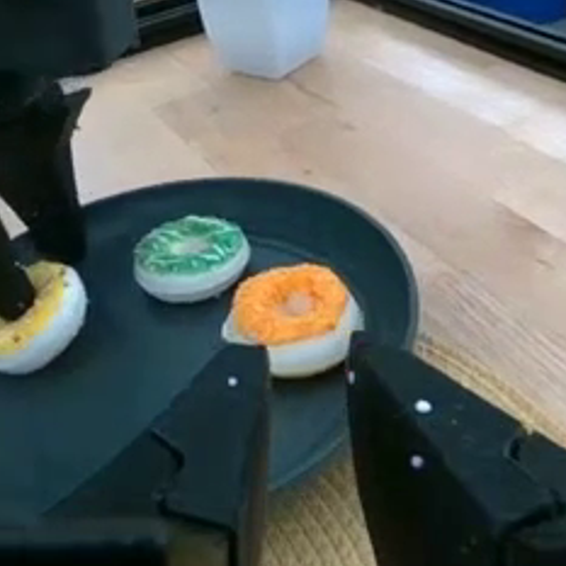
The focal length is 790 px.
Question: Suppose the photo fades out column by column, beginning on the left. Is the mint-green donut seen at (193, 244) gone before the middle of the picture?
Answer: yes

Question: If the centre marker had to be moved to sit on the mint-green donut seen at (193, 244), should the marker go left or right?
Answer: left

